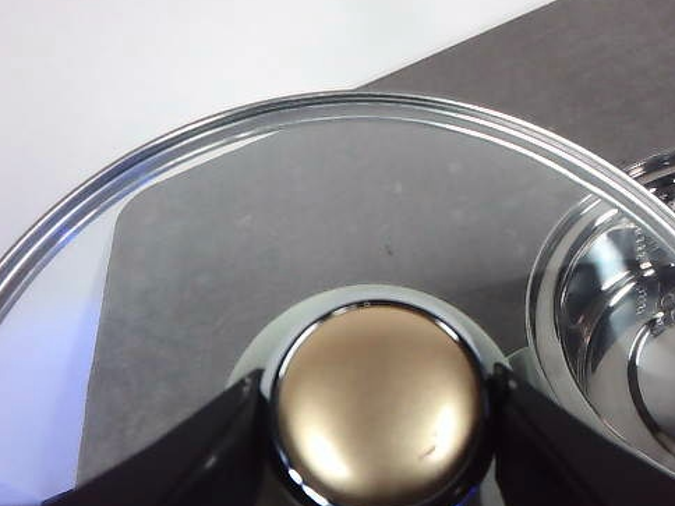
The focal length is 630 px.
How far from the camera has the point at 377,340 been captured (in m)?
0.114

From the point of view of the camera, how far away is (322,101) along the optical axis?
0.159m

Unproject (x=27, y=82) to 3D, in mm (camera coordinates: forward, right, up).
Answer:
(749, -351, 193)

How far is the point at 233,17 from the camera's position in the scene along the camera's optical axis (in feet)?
2.377

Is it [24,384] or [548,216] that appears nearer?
[548,216]

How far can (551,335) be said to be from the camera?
360mm

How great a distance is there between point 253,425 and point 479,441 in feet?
0.128

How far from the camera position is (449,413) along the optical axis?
0.354 ft

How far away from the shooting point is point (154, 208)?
85.3 centimetres

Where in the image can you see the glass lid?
[201, 244]

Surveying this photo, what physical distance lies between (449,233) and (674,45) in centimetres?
31.6

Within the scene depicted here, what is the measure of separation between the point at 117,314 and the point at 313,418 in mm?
685

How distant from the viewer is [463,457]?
0.106 metres

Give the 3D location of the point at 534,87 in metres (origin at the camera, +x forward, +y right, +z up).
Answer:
(0.698, 0.220, 0.186)

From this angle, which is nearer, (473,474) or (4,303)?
(473,474)

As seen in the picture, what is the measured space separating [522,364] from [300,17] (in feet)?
1.704

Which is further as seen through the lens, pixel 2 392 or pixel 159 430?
pixel 2 392

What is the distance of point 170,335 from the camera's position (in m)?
0.689
